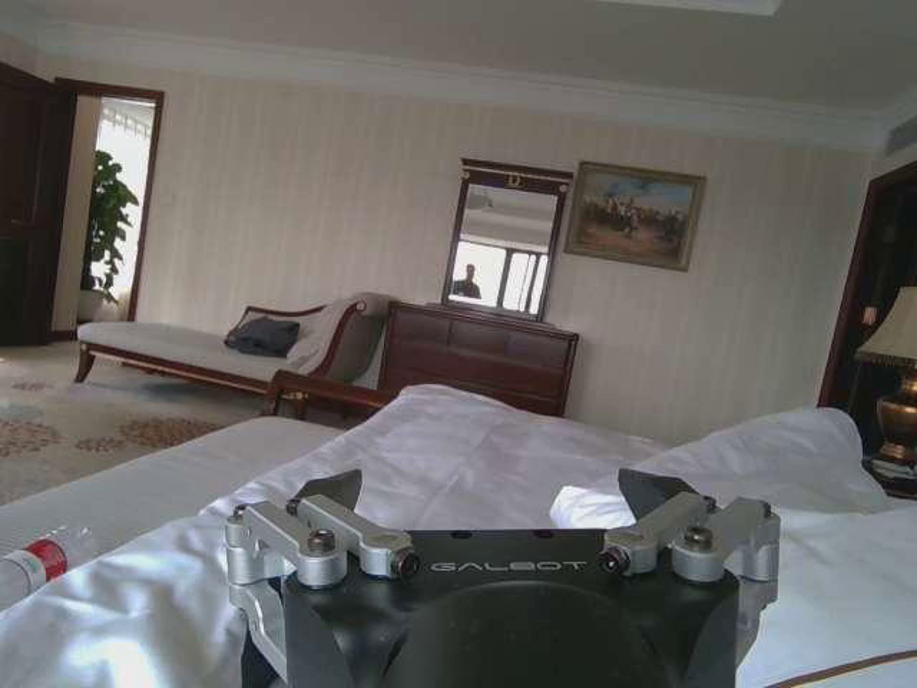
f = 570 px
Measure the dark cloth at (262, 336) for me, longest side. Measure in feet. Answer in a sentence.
The object referred to as the dark cloth at (262, 336) is roughly 1.4ft long.

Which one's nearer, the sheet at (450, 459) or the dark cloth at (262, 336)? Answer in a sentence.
Between the sheet at (450, 459) and the dark cloth at (262, 336), the one that comes first in depth is the sheet.

